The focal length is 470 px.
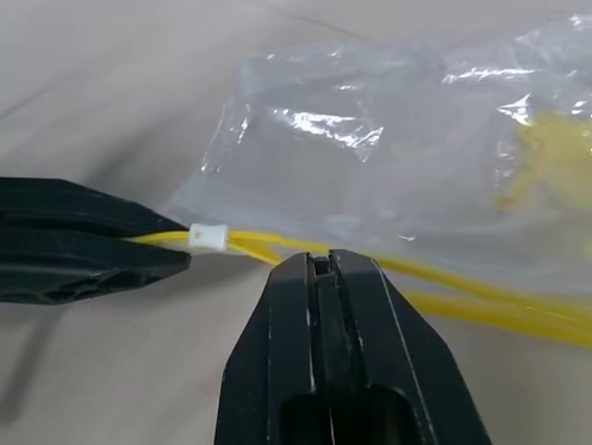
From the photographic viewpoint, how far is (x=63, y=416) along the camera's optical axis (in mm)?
146

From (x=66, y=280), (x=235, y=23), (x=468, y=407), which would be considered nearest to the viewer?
(x=468, y=407)

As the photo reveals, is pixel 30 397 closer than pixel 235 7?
Yes

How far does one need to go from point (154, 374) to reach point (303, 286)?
0.09 m

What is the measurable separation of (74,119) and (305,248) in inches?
6.99

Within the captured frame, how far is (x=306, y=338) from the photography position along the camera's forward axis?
65 millimetres

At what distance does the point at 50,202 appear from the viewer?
0.14m

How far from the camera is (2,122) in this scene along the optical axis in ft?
0.81

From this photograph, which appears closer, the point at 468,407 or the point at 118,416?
the point at 468,407

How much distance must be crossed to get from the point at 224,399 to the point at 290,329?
0.01 metres

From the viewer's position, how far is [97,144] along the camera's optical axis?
0.729ft

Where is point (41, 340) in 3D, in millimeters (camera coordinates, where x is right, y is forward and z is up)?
(-88, 157, -41)

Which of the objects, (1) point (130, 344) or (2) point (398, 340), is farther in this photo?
(1) point (130, 344)

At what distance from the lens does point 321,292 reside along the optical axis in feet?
0.25

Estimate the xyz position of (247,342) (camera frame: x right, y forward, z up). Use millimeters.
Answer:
(-7, 68, -18)

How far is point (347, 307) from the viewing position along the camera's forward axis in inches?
2.78

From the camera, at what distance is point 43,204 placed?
0.14 metres

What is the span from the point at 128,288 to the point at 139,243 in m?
0.02

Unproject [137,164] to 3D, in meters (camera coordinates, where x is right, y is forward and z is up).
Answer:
(-0.070, 0.205, 0.026)

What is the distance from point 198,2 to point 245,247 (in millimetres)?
220

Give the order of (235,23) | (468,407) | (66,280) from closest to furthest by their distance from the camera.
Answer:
(468,407) < (66,280) < (235,23)

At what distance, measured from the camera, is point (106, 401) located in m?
0.15

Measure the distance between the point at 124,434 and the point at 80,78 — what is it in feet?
0.66
